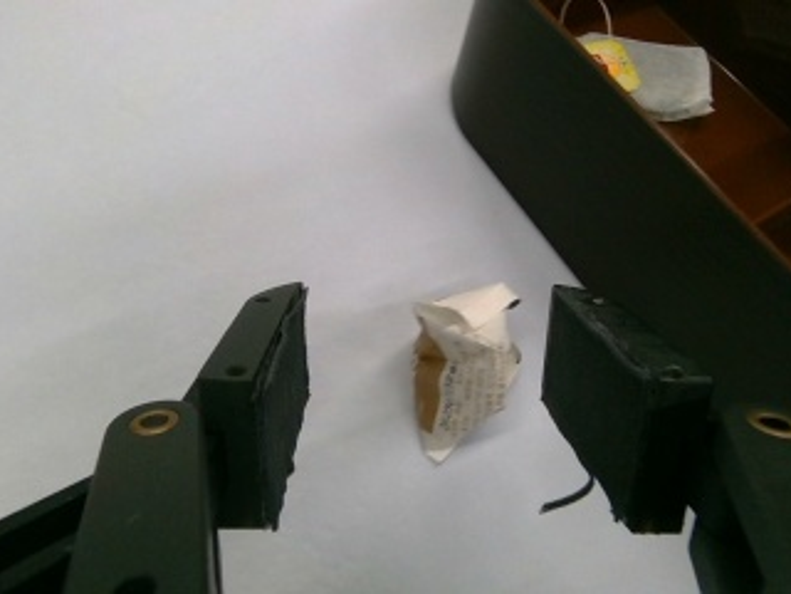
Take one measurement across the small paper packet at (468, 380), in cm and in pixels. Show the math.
Actual size ≈ 3.7 cm
Opposite edges: (468, 293), (468, 431)
Size in the image = 431 − 293 = 138 px
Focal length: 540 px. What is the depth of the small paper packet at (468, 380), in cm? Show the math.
Distance = focal length × actual size / size in the image = 540 × 3.7 / 138 = 14.5 cm
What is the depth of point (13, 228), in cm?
17.0
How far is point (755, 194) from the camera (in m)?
0.202
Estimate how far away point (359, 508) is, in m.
0.146
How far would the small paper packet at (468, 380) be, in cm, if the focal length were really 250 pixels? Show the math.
Distance = focal length × actual size / size in the image = 250 × 3.7 / 138 = 6.7 cm
